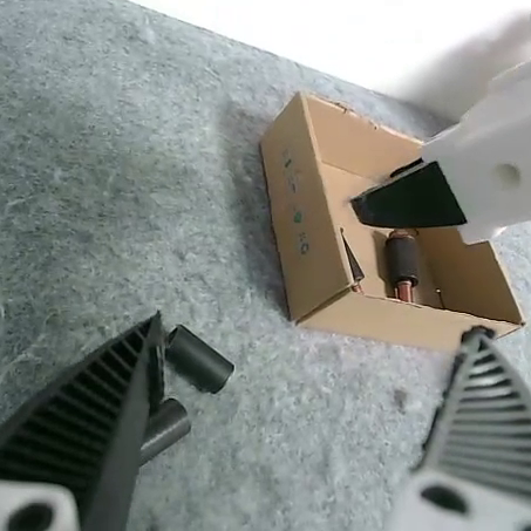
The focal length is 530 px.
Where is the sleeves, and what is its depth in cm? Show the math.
Position in the image: (199, 359)
Edges: (184, 376), (208, 345)
Apparent size = √((208 - 184)² + (376 - 345)²) = 39 px
Physical size ≈ 1.9 cm
Depth = focal length × physical size / apparent size = 530 × 1.9 / 39 = 25.8 cm
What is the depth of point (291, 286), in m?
0.32
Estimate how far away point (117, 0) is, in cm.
40.2
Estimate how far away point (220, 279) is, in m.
0.31
